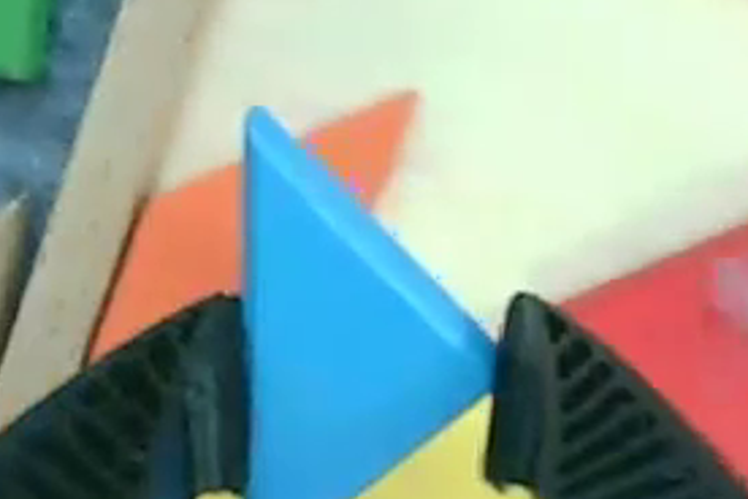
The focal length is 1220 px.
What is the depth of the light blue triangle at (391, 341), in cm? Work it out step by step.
Physical size ≈ 2.2 cm
Edges: (245, 341), (489, 341)
Apparent size = 489 - 245 = 244 px
Distance = focal length × physical size / apparent size = 1220 × 2.2 / 244 = 11.0 cm
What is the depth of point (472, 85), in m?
0.146
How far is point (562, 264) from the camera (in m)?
0.146
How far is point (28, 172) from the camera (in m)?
0.157
